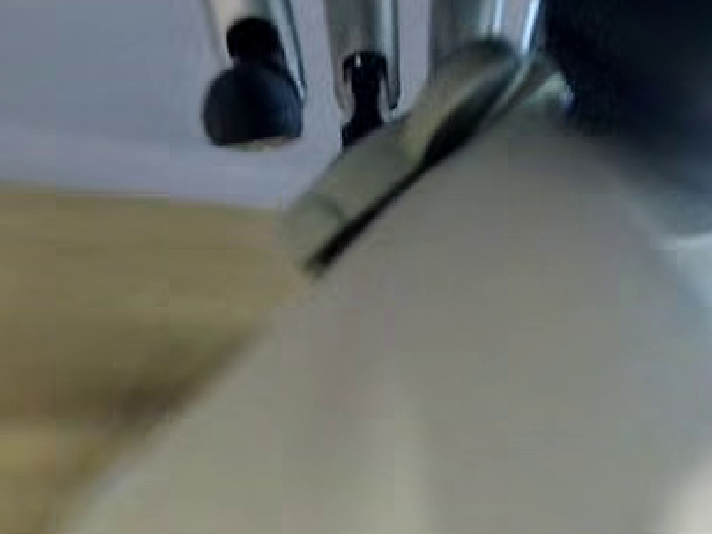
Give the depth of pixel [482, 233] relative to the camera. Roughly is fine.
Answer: 0.09 m
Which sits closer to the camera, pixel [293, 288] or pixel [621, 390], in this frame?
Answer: pixel [621, 390]
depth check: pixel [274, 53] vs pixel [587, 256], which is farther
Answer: pixel [274, 53]
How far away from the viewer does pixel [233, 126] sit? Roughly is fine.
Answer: 0.11 m
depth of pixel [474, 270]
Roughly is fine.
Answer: 0.09 m
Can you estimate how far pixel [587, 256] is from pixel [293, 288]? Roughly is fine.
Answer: 0.30 m
